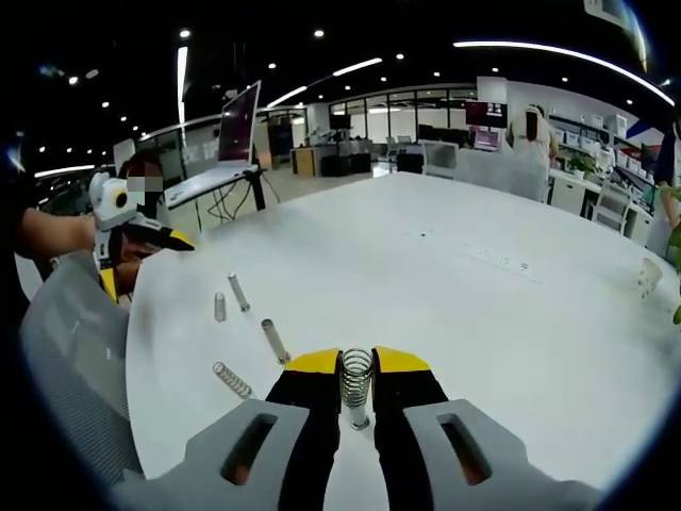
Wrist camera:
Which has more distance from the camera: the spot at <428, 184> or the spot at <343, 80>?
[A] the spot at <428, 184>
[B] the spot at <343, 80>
[B]
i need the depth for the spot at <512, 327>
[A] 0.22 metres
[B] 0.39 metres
[A]
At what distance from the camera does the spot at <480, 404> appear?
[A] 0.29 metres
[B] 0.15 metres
[B]
